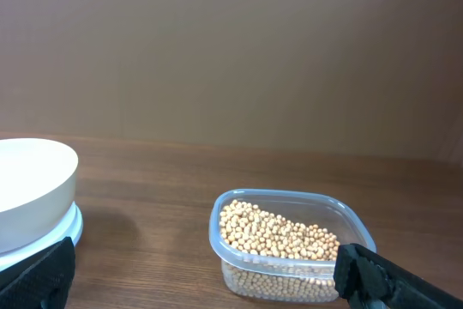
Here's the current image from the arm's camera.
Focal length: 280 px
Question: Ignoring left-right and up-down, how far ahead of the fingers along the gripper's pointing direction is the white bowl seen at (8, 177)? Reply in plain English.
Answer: Around 242 millimetres forward.

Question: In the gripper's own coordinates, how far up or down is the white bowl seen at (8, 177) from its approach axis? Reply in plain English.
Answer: You'd move 107 millimetres down.

